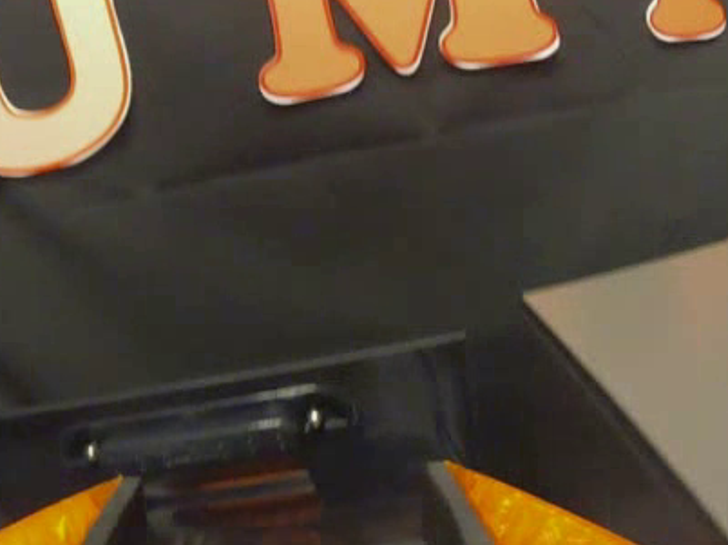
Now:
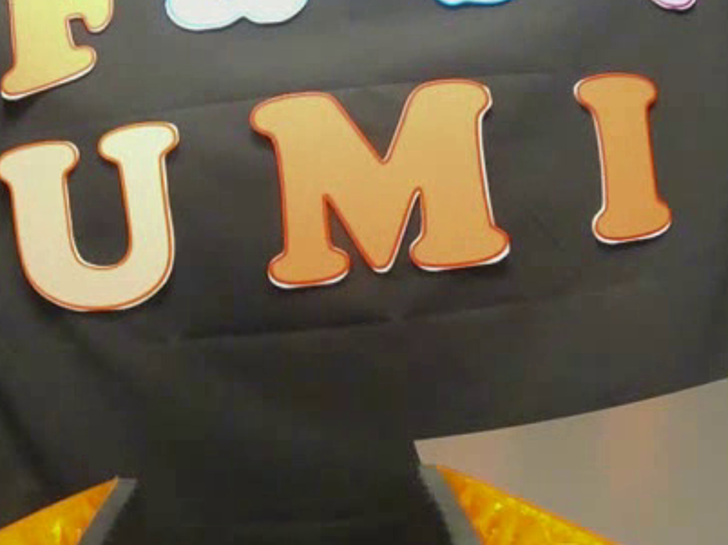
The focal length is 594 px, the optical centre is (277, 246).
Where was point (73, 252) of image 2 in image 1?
[2, 101]
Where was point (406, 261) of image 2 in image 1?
[437, 58]
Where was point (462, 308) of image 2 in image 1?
[510, 117]
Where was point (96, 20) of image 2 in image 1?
out of view
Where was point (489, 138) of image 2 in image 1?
out of view
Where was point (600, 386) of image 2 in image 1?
[672, 216]
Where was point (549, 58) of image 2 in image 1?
out of view
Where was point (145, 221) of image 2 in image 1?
[89, 45]
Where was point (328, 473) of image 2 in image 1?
[367, 345]
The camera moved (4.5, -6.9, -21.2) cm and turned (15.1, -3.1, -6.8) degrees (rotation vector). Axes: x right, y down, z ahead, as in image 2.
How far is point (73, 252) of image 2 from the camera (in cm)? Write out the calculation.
In image 1: (2, 101)
Lens distortion: too large to triangulate
Depth ≈ 92.9 cm
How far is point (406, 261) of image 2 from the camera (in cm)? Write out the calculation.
In image 1: (437, 58)
Lens distortion: too large to triangulate
Depth ≈ 88.4 cm
